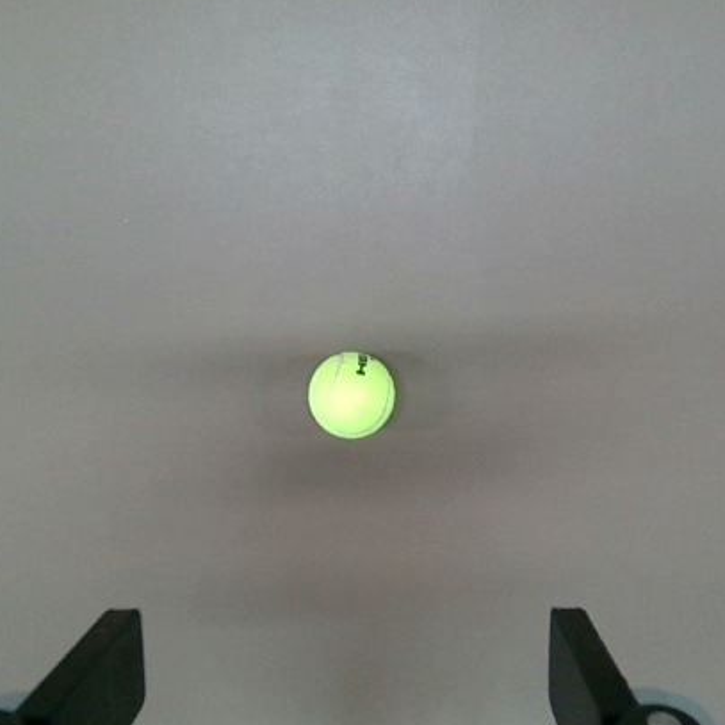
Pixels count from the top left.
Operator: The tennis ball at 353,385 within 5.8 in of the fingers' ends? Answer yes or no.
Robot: No
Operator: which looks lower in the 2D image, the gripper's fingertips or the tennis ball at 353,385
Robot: The gripper's fingertips
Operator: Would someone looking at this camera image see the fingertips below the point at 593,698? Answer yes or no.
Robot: No
